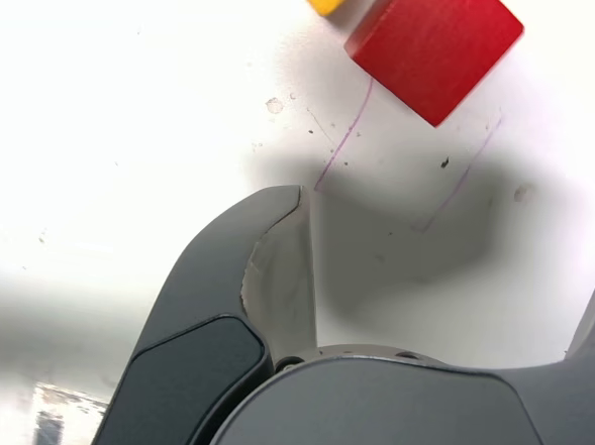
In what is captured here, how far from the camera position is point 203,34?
0.536ft

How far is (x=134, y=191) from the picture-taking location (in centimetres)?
20.0

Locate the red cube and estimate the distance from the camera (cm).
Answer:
(433, 44), 12.4 cm

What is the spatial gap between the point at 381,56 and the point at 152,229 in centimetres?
14.6

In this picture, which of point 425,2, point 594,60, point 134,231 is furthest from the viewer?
point 134,231

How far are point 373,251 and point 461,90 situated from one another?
10.3 centimetres

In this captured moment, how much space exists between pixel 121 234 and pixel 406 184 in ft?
0.499

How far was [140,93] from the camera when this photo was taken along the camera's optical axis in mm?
176

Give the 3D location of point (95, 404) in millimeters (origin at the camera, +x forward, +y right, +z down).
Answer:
(289, -149, 134)

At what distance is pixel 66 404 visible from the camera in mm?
290

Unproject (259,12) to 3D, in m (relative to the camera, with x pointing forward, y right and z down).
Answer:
(0.158, -0.015, -0.084)

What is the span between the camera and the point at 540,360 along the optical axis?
252mm

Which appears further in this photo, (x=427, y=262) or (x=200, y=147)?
(x=427, y=262)

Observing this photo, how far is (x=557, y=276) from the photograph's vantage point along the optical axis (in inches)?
8.59

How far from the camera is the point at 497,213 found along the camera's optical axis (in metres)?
0.199

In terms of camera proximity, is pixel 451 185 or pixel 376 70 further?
pixel 451 185

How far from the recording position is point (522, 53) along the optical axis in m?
0.162

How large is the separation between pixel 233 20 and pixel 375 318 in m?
0.176
